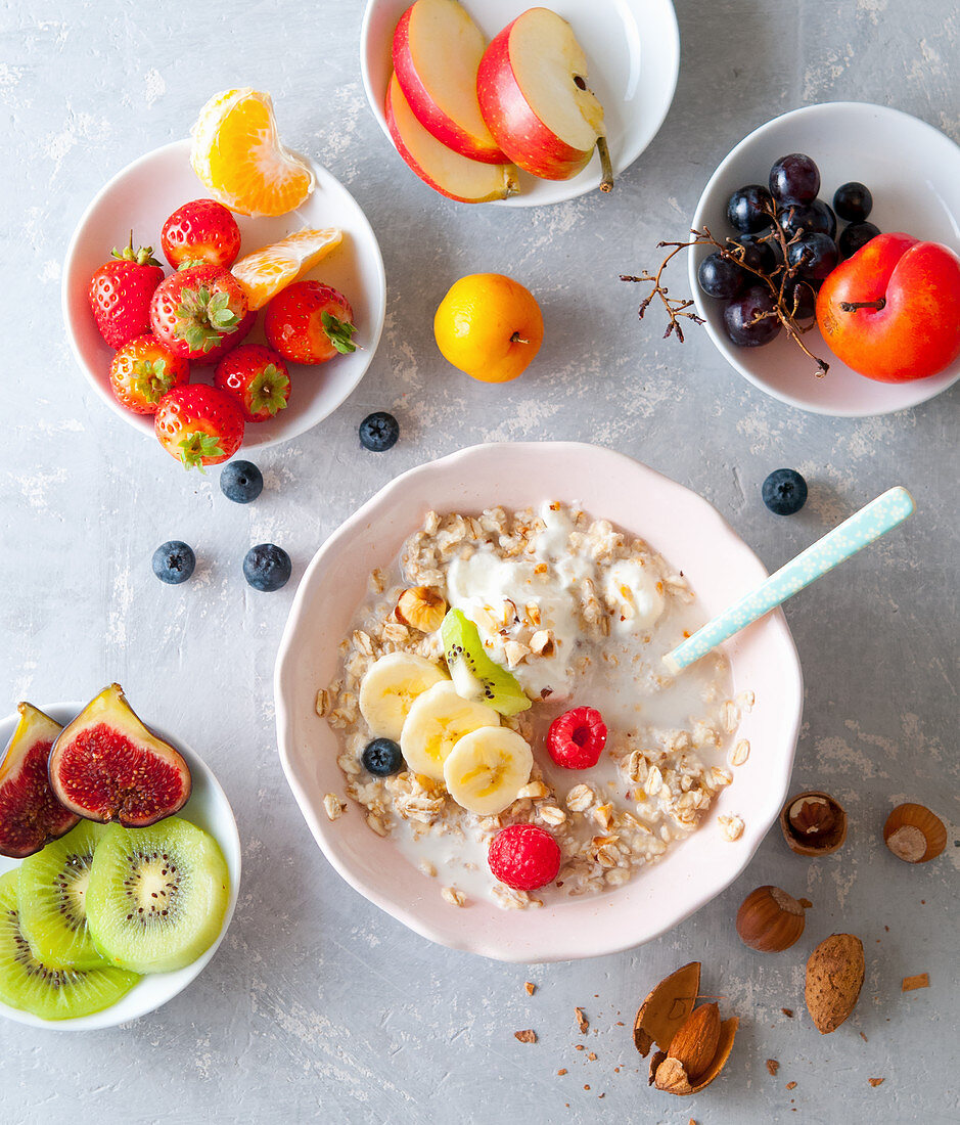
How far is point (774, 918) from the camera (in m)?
0.541
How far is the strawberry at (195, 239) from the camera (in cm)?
53.3
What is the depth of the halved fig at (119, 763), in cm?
52.0
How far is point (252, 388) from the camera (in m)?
0.533
